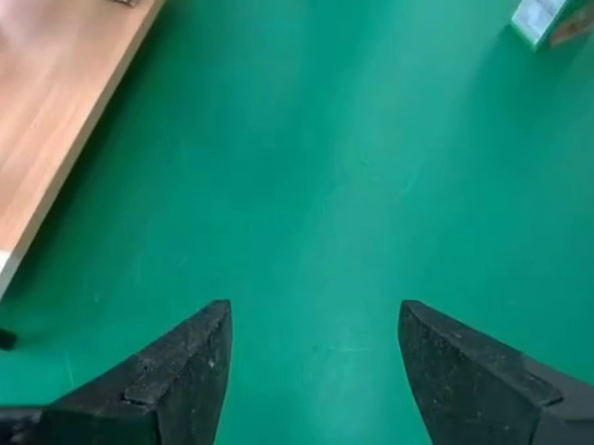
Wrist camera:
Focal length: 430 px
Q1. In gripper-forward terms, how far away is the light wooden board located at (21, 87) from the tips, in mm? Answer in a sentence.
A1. The forward distance from the fingertips along the tool axis to the light wooden board located at (21, 87) is 235 mm.

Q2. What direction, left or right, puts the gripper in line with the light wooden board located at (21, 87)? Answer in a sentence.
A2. In the photo, the light wooden board located at (21, 87) is found to the left of the gripper.

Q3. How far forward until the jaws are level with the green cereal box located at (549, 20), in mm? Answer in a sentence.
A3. Ignoring sideways offset, the green cereal box located at (549, 20) is ahead of the fingertips along the gripper's axis by 311 mm.

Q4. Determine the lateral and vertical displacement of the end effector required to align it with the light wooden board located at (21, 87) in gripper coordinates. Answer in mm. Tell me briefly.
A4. Go 198 mm left and 56 mm up.

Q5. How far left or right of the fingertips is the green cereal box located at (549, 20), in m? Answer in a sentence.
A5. Lining my fingers up with the green cereal box located at (549, 20) takes a sideways move of 0.221 m right.

